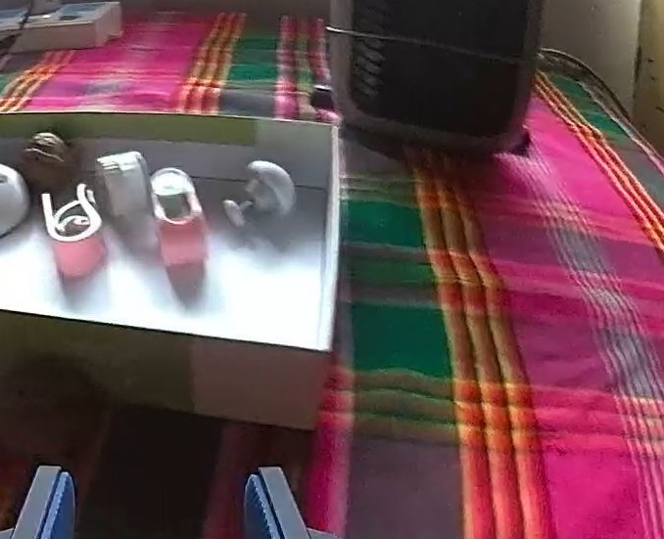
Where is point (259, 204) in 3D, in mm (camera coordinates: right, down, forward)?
(-31, -28, 259)

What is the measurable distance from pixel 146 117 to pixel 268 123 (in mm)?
59

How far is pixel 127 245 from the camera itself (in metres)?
0.244

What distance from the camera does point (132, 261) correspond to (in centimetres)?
23.5

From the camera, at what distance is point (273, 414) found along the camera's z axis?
17.7cm

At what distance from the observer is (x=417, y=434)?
188mm

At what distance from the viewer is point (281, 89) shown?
0.403 meters

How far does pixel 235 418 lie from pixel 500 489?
8.7cm

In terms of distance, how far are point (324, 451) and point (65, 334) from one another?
0.281 ft

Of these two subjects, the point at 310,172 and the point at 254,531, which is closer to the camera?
the point at 254,531

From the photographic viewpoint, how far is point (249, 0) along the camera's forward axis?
0.602 metres

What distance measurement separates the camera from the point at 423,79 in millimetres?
319

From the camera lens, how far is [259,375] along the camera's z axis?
0.547ft

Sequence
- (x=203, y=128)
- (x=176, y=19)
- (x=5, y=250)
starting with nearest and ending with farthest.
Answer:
(x=5, y=250), (x=203, y=128), (x=176, y=19)

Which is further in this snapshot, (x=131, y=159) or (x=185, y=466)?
(x=131, y=159)

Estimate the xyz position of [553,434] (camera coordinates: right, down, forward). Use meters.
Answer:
(0.080, 0.053, 0.195)

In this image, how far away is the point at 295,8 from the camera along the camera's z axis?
609mm

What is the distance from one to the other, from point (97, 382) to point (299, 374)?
6.3 cm

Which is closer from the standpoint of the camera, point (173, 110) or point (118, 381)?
point (118, 381)

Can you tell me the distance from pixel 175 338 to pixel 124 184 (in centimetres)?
11.2

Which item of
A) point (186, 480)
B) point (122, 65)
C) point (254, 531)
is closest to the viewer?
point (254, 531)

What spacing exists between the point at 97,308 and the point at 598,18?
0.659 meters

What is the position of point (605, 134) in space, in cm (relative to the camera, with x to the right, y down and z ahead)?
(21.9, -10.6, 42.9)
